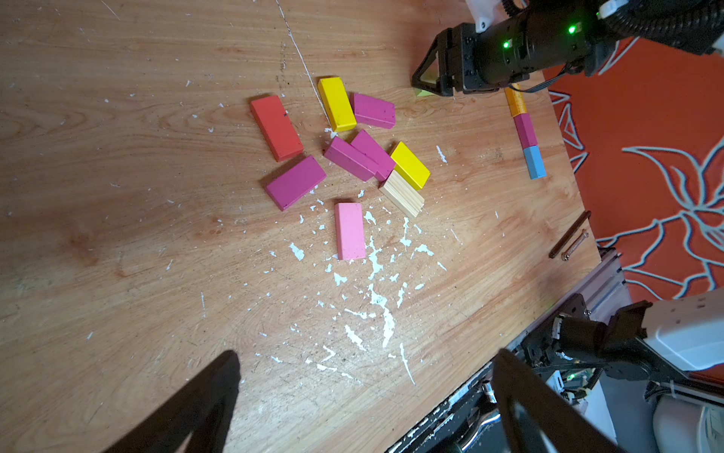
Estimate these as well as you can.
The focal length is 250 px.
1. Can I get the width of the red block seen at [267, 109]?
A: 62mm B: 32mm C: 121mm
B
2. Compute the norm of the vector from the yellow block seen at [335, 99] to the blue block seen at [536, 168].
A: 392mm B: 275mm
A
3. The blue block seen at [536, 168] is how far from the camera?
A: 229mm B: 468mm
B
